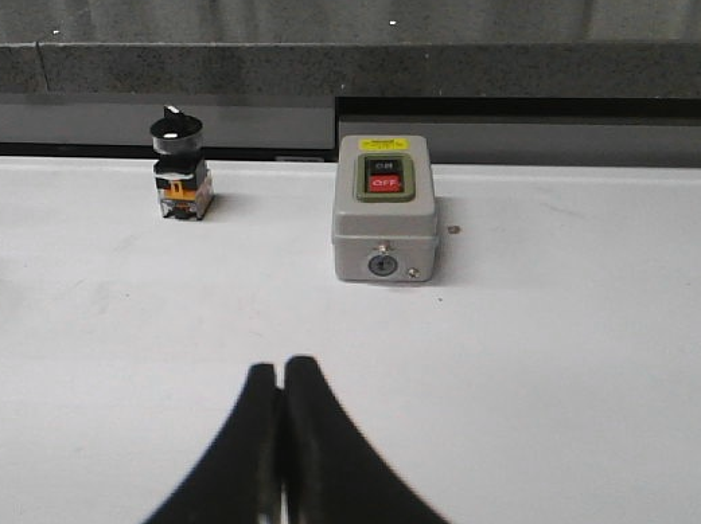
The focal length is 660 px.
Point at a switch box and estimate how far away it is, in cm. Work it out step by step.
Location: (384, 212)
Endpoints: (334, 208), (435, 208)
Apparent size = 435 - 334 = 101 px
Physical size ≈ 5.5 cm
Depth = focal length × physical size / apparent size = 660 × 5.5 / 101 = 35.9 cm
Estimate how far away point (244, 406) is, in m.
0.094
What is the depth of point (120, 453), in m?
0.300
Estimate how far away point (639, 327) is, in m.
0.348
